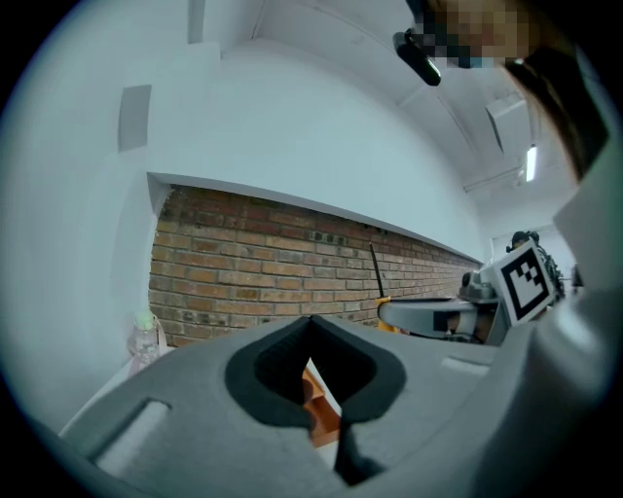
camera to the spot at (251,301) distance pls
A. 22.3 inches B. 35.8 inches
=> A
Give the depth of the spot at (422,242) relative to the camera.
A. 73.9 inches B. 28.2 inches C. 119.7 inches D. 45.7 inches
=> D
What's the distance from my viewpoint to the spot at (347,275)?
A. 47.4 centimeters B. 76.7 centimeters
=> B
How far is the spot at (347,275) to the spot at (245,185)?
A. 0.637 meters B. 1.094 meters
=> A
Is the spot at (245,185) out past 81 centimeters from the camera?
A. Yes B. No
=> B
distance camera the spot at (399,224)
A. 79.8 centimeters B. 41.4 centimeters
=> A
